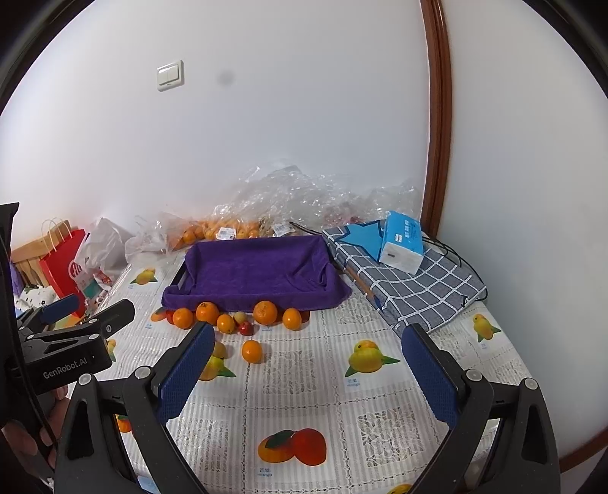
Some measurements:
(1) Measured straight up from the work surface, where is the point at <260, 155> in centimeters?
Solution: ~21.1 cm
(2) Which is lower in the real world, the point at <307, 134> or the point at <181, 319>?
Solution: the point at <181, 319>
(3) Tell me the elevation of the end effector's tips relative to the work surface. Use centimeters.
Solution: ~20.6 cm
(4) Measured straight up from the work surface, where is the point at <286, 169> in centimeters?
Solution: ~16.3 cm
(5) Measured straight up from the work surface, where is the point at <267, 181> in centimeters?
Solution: ~13.4 cm
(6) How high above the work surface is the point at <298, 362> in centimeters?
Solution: ~0.0 cm
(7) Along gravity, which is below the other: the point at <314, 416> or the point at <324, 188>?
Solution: the point at <314, 416>
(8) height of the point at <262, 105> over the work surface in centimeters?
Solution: ~35.9 cm
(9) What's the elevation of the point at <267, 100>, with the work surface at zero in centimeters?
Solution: ~37.2 cm
